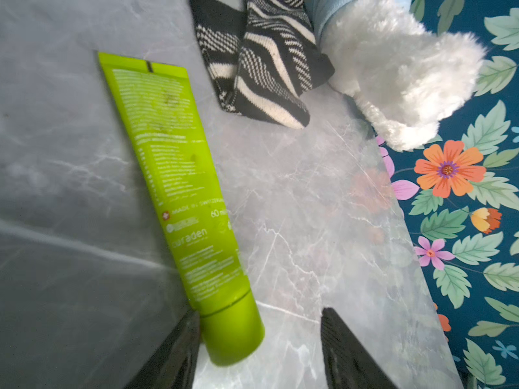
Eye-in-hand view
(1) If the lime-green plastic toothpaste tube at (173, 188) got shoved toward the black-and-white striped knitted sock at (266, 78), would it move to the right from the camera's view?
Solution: yes
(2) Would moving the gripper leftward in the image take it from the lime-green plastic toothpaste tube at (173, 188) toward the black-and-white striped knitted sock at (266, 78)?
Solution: no
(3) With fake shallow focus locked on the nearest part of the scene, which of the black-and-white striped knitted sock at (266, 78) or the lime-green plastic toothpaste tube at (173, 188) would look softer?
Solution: the black-and-white striped knitted sock
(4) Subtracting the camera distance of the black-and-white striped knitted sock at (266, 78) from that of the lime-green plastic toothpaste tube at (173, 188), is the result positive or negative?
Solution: negative
